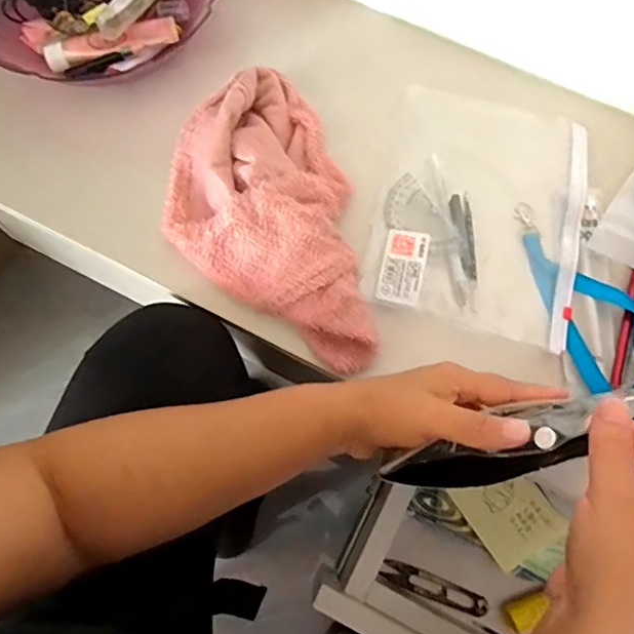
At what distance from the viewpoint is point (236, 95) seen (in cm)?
52.7

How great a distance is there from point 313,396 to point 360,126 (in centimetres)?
33.3

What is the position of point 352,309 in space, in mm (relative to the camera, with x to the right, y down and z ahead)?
(28, -6, 452)

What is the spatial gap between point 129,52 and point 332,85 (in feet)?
0.65

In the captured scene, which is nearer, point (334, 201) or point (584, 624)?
point (584, 624)

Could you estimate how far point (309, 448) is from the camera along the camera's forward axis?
0.37 metres

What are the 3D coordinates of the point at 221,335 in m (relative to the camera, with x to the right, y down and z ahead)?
(-0.085, 0.017, 0.510)

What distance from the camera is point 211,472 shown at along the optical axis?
1.201 ft

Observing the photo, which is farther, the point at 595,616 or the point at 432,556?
the point at 432,556

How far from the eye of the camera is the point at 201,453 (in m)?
0.36

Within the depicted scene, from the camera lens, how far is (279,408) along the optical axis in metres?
0.37

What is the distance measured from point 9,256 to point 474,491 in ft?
2.97

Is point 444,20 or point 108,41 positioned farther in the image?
point 444,20

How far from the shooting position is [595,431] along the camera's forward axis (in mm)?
312

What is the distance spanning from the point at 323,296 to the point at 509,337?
0.519ft

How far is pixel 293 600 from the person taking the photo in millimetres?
851

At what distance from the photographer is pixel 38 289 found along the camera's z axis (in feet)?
3.47

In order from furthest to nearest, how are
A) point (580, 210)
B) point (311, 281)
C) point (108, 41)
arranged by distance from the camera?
point (108, 41) > point (580, 210) > point (311, 281)

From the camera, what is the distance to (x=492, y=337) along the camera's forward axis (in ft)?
1.58

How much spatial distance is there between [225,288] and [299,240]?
0.08 meters

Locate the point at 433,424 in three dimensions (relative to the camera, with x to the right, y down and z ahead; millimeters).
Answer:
(71, 66, 349)

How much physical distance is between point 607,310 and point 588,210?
9.2cm

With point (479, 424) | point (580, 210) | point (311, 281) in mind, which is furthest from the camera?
point (580, 210)
